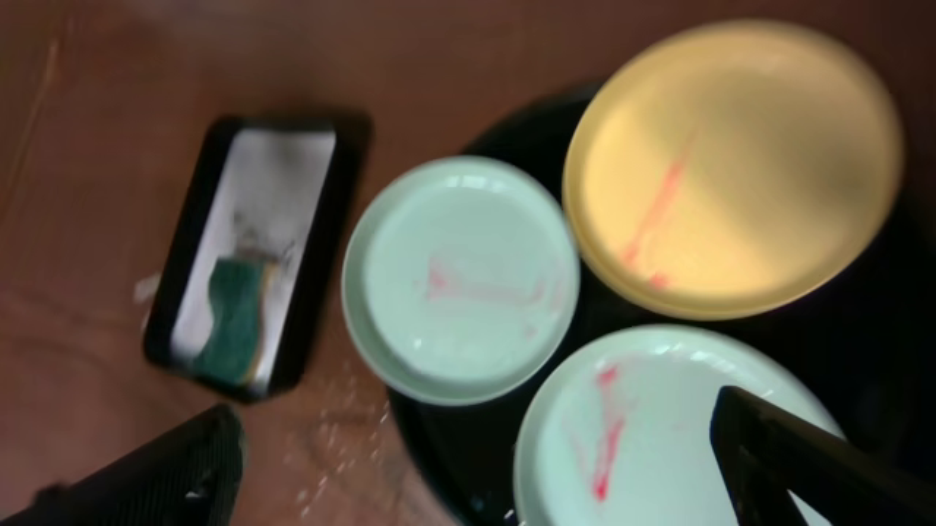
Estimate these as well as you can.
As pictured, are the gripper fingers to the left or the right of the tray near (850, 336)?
Left
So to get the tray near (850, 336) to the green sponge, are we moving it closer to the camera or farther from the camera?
Farther
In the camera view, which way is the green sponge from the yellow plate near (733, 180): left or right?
Left
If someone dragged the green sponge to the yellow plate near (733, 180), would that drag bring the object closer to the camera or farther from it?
Closer
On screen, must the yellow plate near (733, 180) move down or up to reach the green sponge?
Down
